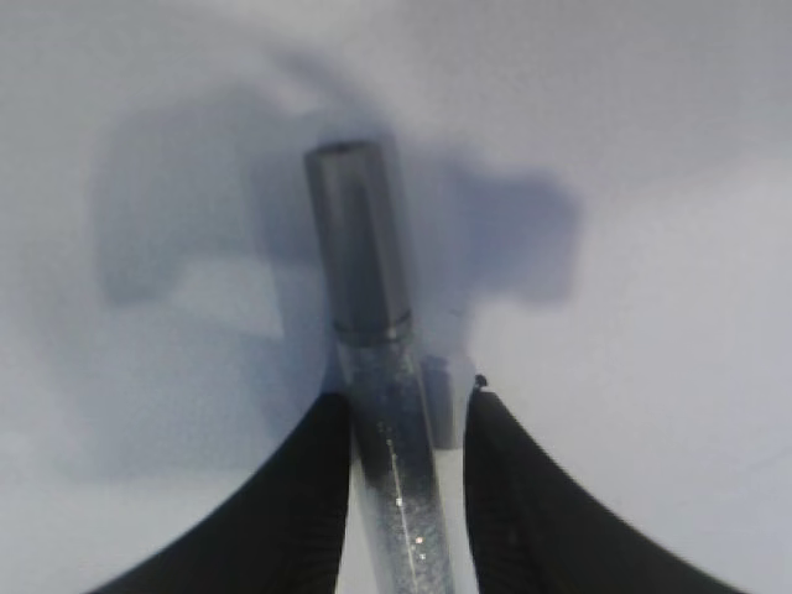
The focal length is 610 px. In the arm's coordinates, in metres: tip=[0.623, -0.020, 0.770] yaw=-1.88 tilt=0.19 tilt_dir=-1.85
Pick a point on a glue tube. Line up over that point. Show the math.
Glue tube: pixel (361, 254)
Spot straight below the gripper: (408, 437)
Error right in the picture ≈ -0.008 m
Error up in the picture ≈ 0.039 m
Picture right, in the arm's axes = (cos(yaw), sin(yaw)) = (cos(-1.88), sin(-1.88)) = (-0.304, -0.953)
Picture up, in the arm's axes = (-sin(yaw), cos(yaw)) = (0.953, -0.304)
Move = error right × picture right + error up × picture up = -0.008 × (-0.304, -0.953) + 0.039 × (0.953, -0.304) = (0.040, -0.004) m
New position = tip + move = (0.623, -0.020) + (0.040, -0.004) = (0.663, -0.024) m
Distance to move = √(0.040² + (-0.004)²) = 0.040 m
Already lined up (within 0.02 m)? 0.040 ≥ 0.02, so no
